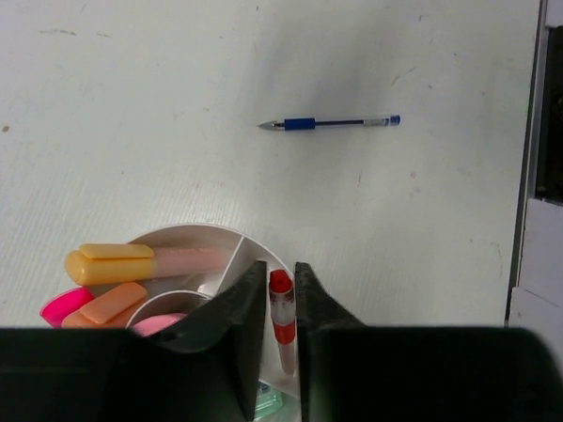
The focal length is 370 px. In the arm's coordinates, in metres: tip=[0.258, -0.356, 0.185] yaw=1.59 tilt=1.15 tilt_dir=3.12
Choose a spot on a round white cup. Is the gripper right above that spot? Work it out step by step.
Round white cup: at (258, 246)
Where the gripper would land: (280, 270)
Error right in the picture ≈ -0.009 m
Error up in the picture ≈ 0.027 m
Picture right, in the arm's axes = (cos(yaw), sin(yaw)) = (cos(1.59), sin(1.59)) = (-0.019, 1.000)
Picture up, in the arm's axes = (-sin(yaw), cos(yaw)) = (-1.000, -0.019)
Move = error right · picture right + error up · picture up = -0.009 · (-0.019, 1.000) + 0.027 · (-1.000, -0.019) = (-0.027, -0.010) m
Goal = tip + move = (0.258, -0.356) + (-0.027, -0.010) = (0.231, -0.366) m
Length of the move = √((-0.027)² + (-0.010)²) = 0.029 m
Lined up (within 0.02 m)? 0.029 ≥ 0.02, so no
